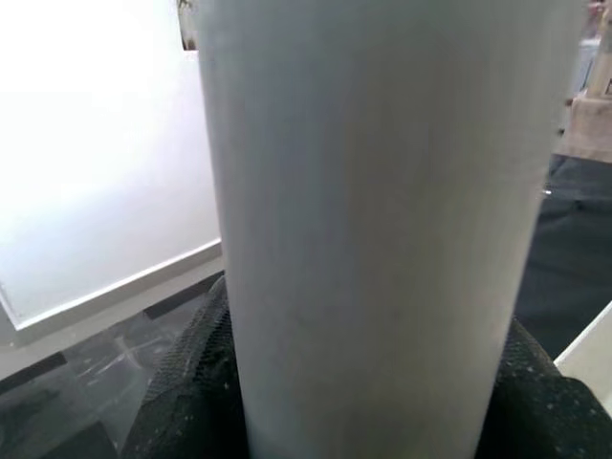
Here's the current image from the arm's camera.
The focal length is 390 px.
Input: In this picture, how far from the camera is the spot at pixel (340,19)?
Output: 37 mm
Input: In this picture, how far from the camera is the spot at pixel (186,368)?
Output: 62 mm
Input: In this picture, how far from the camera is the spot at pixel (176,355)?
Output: 64 mm
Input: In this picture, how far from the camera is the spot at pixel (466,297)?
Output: 48 mm
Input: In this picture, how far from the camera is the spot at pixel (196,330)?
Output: 67 mm
